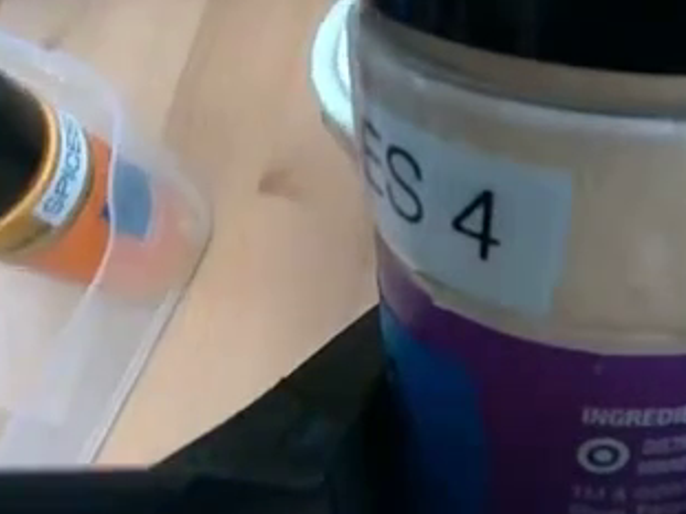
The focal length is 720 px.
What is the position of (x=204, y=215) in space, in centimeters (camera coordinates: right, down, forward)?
(-5.0, -1.6, 27.8)

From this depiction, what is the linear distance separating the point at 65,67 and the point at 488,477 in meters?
0.30

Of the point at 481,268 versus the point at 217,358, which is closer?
the point at 481,268

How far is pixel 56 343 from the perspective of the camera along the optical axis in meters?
0.29

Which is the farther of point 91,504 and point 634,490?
point 634,490

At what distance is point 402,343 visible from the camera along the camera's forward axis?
0.230 feet

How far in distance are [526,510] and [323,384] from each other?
2.4cm

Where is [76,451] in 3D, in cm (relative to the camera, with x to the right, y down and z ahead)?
(-9.1, 6.7, 27.4)

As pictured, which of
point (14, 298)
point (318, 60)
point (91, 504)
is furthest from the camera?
point (14, 298)

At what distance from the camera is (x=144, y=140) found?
0.30 meters

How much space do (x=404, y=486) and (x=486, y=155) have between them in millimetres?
47

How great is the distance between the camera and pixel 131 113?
0.995 ft

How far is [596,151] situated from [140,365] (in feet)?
0.82

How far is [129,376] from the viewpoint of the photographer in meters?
0.28

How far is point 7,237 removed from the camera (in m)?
0.20

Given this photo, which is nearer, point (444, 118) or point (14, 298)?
point (444, 118)

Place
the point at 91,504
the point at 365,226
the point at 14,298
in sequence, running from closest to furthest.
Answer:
the point at 91,504 < the point at 365,226 < the point at 14,298

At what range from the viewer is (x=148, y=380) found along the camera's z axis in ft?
0.90

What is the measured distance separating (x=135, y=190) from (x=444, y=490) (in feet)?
0.57

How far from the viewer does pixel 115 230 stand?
22.1cm

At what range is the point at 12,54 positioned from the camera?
32.6 cm

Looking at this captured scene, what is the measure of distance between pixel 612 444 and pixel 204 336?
0.22m

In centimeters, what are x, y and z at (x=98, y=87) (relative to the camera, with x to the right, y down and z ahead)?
(-9.9, -7.1, 31.1)
